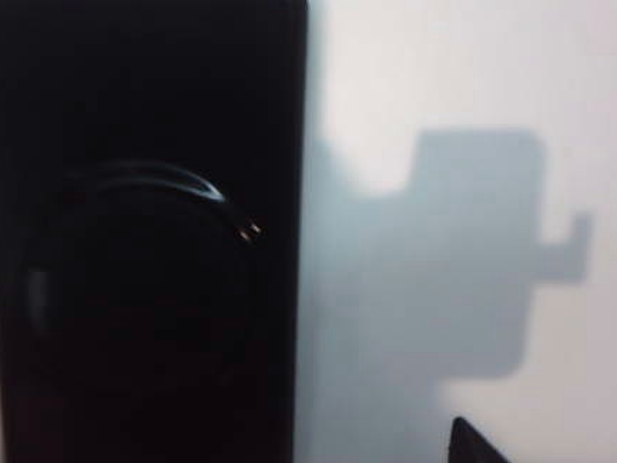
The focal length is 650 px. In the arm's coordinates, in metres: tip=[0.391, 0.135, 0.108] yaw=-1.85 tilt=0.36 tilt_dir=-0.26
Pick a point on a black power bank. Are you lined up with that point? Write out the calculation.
Black power bank: at (141, 91)
Spot straight below the gripper: (217, 307)
Error right in the image ≈ -0.015 m
Error up in the image ≈ 0.047 m
Image right, in the arm's axes = (cos(yaw), sin(yaw)) = (cos(-1.85), sin(-1.85)) = (-0.276, -0.961)
Image up, in the arm's axes = (-sin(yaw), cos(yaw)) = (0.961, -0.276)
Move = error right × image right + error up × image up = -0.015 × (-0.276, -0.961) + 0.047 × (0.961, -0.276) = (0.049, 0.001) m
Goal = tip + move = (0.391, 0.135) + (0.049, 0.001) = (0.440, 0.136) m
Length of the move = √(0.049² + 0.001²) = 0.049 m
Lined up (within 0.02 m)? 0.049 ≥ 0.02, so no
